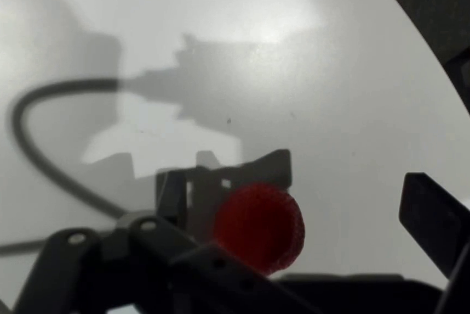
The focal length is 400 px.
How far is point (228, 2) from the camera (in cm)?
20.2
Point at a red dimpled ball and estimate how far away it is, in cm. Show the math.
Location: (258, 223)
Edge pixels: (226, 200), (299, 252)
Apparent size = √((299 − 226)² + (252 − 200)²) = 90 px
Real size ≈ 4.4 cm
Distance = focal length × real size / apparent size = 400 × 4.4 / 90 = 19.6 cm
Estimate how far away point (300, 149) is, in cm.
22.4
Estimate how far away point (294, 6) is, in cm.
20.9
